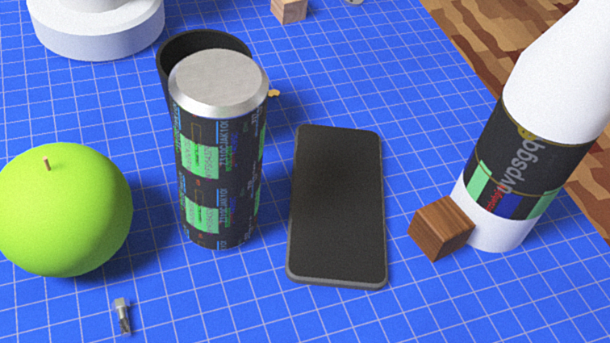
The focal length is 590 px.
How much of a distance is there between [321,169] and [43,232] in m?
0.201

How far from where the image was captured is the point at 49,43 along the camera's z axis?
1.609ft

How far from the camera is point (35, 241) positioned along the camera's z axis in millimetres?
318

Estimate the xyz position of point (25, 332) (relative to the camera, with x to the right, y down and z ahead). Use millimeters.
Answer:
(-166, 95, 344)

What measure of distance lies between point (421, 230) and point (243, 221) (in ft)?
0.402

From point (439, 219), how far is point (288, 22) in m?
0.262

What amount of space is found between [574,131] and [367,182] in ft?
0.505

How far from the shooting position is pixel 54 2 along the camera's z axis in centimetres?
48.8

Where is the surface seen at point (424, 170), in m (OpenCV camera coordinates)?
(0.093, -0.001, 0.461)

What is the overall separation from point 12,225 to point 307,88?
0.270 m

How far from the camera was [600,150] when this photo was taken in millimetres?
1478

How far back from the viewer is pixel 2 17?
0.523m

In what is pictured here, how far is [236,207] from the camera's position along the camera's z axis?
0.356m

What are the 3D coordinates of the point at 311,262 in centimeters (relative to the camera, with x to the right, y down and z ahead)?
(0.5, 6.0, 38.7)

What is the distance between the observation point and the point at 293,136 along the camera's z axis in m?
0.469

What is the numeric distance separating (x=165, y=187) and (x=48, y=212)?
4.47 inches

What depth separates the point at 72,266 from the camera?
0.334 metres

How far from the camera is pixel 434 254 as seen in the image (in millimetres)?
399
